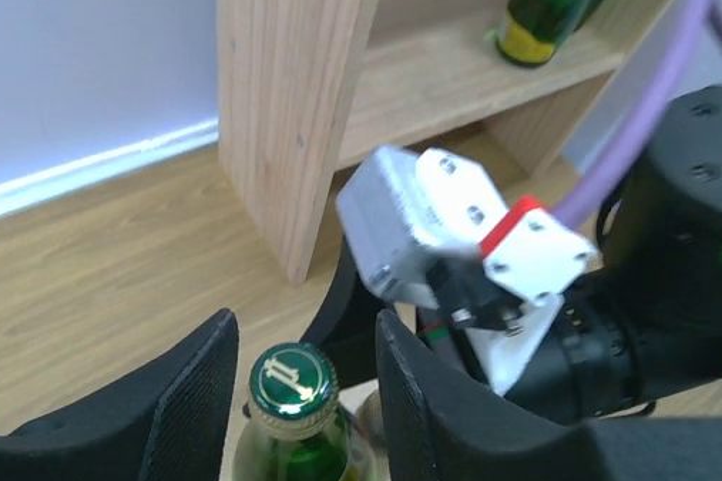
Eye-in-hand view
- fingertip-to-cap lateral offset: Left: 0.4 cm
